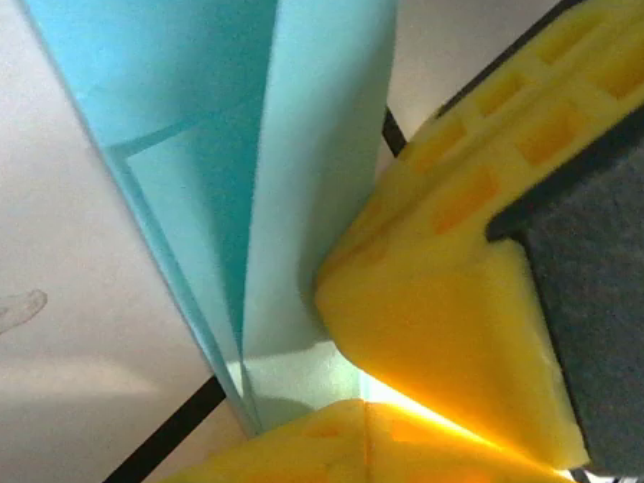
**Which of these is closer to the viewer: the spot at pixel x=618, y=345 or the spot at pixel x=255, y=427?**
the spot at pixel x=618, y=345

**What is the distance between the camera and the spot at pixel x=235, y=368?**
84 mm

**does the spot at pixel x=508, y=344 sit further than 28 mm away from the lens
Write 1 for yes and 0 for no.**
1

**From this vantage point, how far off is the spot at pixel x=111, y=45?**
73 mm

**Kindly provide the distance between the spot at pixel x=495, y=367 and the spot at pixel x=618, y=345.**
13 mm

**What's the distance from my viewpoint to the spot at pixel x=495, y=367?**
63 mm

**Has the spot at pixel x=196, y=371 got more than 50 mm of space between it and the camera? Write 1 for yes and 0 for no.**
1

